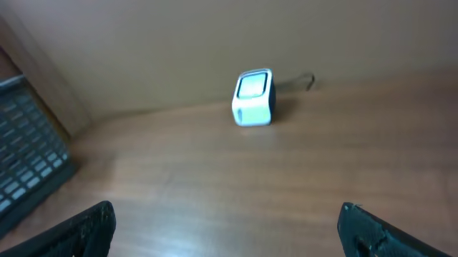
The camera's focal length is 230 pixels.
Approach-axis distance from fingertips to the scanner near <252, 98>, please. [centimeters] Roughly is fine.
44 centimeters
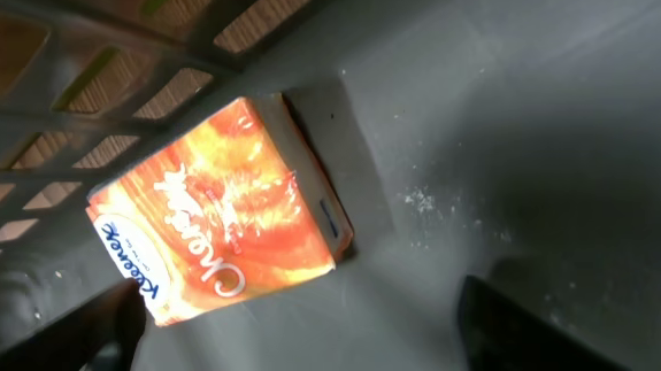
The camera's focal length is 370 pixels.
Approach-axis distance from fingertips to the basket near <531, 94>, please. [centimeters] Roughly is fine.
2 centimeters
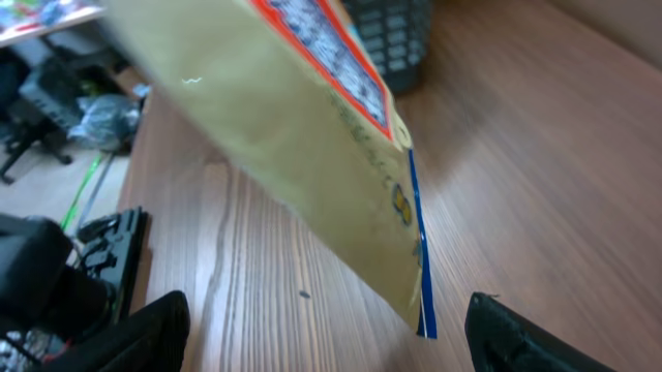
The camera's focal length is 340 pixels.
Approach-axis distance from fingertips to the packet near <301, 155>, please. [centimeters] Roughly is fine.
3 centimeters
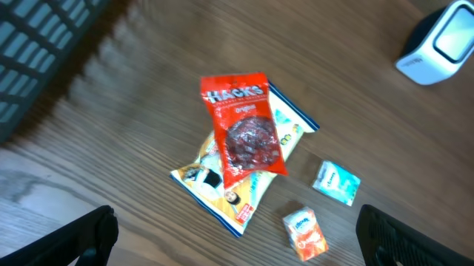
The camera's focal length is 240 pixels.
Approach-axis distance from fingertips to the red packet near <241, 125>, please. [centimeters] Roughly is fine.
24 centimeters
